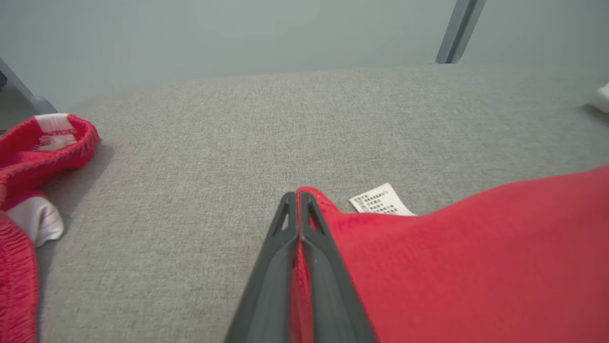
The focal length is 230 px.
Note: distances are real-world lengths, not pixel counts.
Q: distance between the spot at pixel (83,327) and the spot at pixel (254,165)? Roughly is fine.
That's roughly 0.12 m.
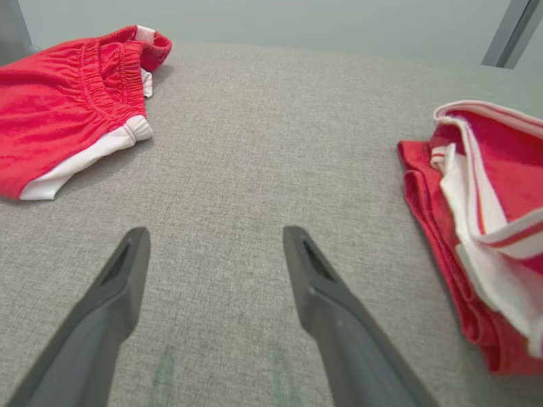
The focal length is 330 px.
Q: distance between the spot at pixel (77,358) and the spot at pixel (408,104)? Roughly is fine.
That's roughly 0.30 m.
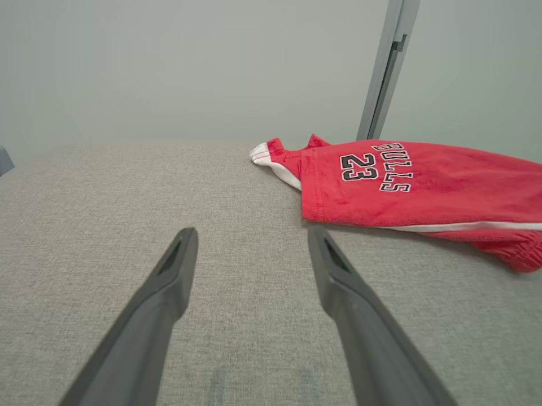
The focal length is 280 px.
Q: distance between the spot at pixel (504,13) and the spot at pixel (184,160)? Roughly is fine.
That's roughly 0.75 m.
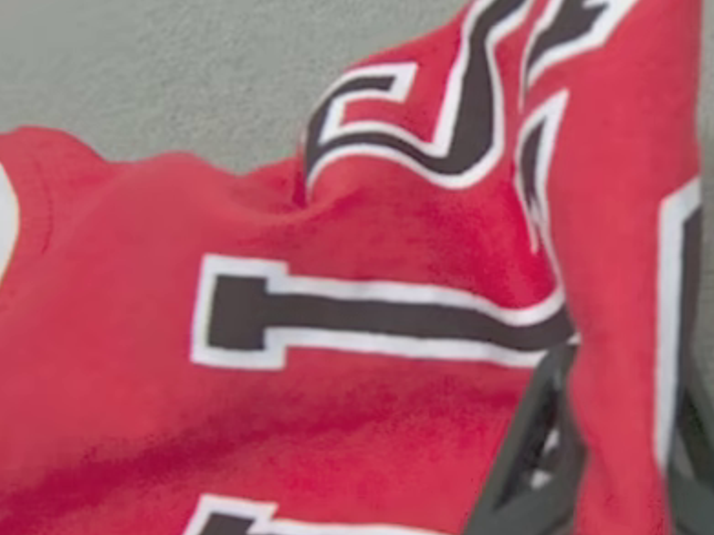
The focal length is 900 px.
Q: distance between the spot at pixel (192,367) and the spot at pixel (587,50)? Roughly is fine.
That's roughly 0.07 m.
